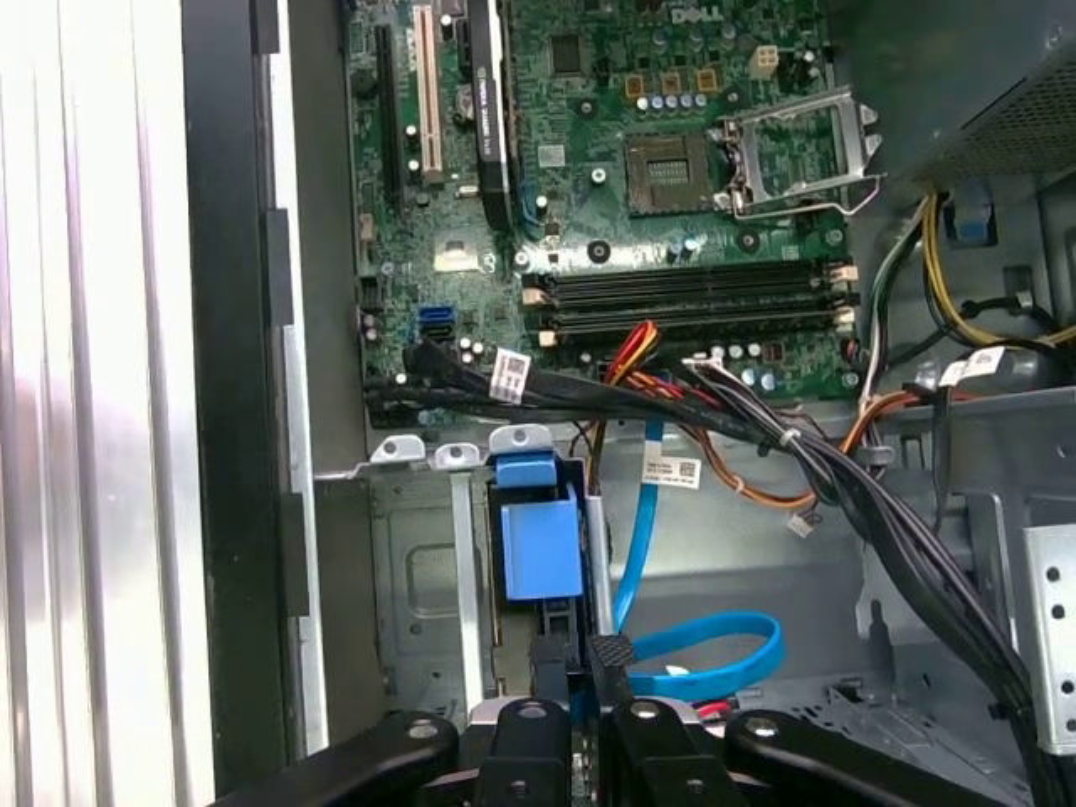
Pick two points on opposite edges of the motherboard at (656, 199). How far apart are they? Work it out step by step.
True size ~ 23.1 cm
Edge pixels: (357, 199), (826, 199)
Size in pixels = 826 - 357 = 469 px
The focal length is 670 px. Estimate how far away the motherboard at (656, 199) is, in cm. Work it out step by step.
Depth = focal length * true size / size in pixels = 670 * 23.1 / 469 = 33.0 cm
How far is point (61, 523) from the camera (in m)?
0.342
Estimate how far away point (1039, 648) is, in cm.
17.8
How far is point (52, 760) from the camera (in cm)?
33.3
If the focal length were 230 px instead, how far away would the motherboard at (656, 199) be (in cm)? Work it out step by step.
Depth = focal length * true size / size in pixels = 230 * 23.1 / 469 = 11.3 cm
